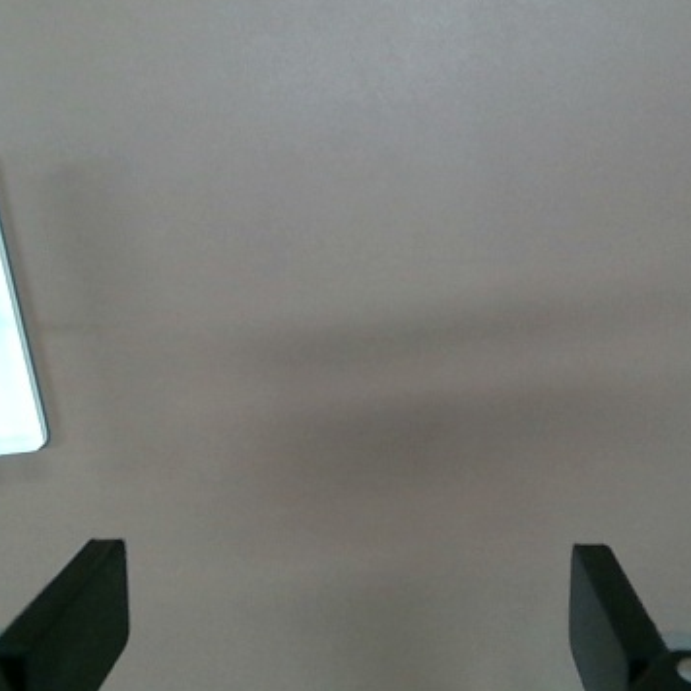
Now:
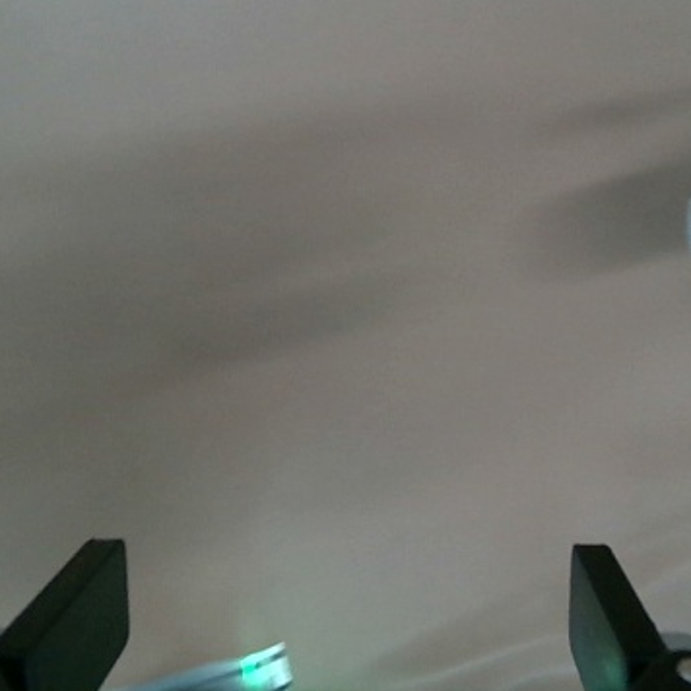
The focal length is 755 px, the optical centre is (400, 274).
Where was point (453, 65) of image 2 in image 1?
out of view
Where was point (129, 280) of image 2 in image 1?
[455, 377]
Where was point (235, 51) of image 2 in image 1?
[573, 192]
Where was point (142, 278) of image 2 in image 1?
[466, 377]
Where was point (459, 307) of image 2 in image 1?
out of view
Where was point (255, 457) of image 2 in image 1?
[536, 563]
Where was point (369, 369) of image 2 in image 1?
[657, 496]
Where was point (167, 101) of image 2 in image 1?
[512, 229]
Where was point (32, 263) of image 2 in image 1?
[382, 351]
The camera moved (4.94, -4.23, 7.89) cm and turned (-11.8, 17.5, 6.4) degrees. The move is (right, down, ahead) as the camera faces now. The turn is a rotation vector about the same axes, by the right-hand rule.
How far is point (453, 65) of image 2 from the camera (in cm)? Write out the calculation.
Same point in image 1: out of view, so can't triangulate
Depth ≈ 53.7 cm
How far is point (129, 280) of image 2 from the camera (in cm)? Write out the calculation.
Same point in image 1: (455, 377)
Lens distortion: small
Corrected for the turn = (455, 377) rotated by (11.8, -17.5, -6.4) degrees = (224, 227)
Disparity in x = 224 - 129 = 95 px
Pixels from centre = 224 - 400 = -176 px
Depth = (focal length * move right - pixels from centre * move ahead) / disparity = (755 * 4.94 - (-176) * 7.89) / 95 = (3729.7 - (-1388.64)) / 95 = 5118.34 / 95 = 53.9 cm
